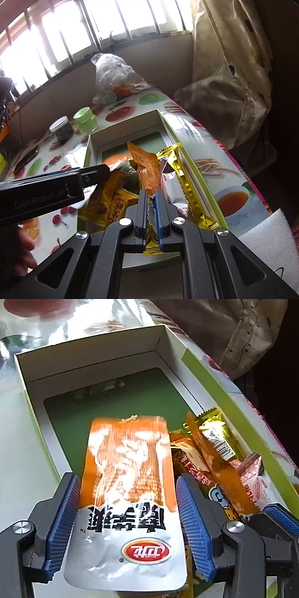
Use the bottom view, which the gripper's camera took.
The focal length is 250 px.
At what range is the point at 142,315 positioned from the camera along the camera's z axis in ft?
0.927

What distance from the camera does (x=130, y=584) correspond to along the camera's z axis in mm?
95

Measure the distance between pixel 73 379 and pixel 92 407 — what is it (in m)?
0.033

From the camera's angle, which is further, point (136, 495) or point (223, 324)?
point (223, 324)

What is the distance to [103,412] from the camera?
199 millimetres

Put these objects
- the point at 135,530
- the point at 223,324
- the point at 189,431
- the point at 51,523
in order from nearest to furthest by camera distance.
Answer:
the point at 51,523
the point at 135,530
the point at 189,431
the point at 223,324

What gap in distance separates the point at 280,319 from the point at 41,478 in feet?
2.021

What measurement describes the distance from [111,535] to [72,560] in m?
0.021

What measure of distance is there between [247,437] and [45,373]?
0.585 ft

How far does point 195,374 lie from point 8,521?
19.5cm

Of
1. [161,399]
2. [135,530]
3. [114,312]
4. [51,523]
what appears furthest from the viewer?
[114,312]

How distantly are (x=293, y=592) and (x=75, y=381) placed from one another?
0.690 feet

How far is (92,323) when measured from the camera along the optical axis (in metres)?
0.256

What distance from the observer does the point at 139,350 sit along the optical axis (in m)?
0.233

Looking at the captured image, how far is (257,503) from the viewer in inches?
6.03

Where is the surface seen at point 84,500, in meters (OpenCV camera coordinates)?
(-0.031, 0.026, 0.116)

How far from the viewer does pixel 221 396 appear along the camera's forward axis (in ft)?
0.669

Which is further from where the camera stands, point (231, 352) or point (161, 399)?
point (231, 352)

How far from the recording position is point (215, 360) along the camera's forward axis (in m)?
0.543

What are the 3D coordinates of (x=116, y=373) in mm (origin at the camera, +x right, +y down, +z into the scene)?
(-30, -69, 221)

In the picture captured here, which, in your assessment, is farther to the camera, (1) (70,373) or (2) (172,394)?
(2) (172,394)

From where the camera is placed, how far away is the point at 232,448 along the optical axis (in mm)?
187

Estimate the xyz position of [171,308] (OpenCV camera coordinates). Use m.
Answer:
(0.056, -0.317, 0.503)
